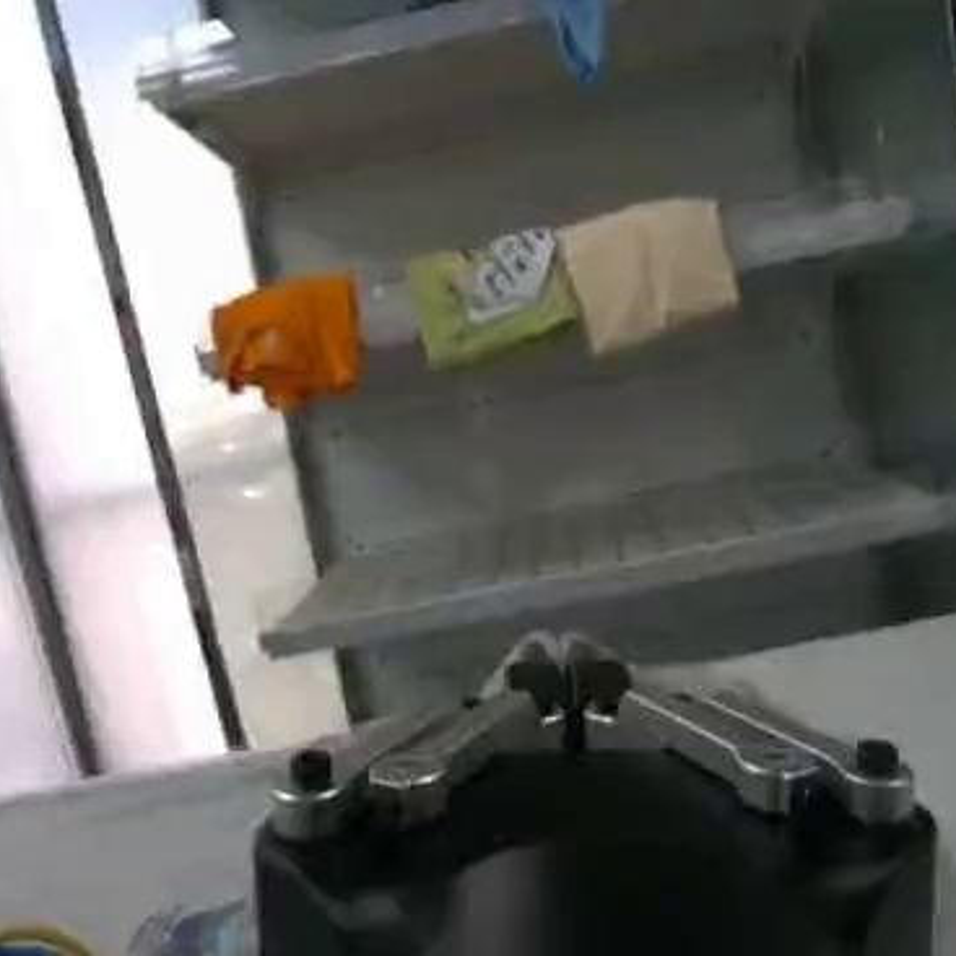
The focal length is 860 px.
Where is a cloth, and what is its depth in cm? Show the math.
Position in the image: (648, 261)
Endpoints: (577, 293), (723, 246)
Apparent size = sqrt((723 - 577)**2 + (293 - 246)**2) = 153 px
Physical size ~ 18.4 cm
Distance from the camera = focal length * physical size / apparent size = 860 * 18.4 / 153 = 103.4 cm
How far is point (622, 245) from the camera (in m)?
1.036
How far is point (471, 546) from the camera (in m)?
1.328
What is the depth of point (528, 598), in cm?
108.7
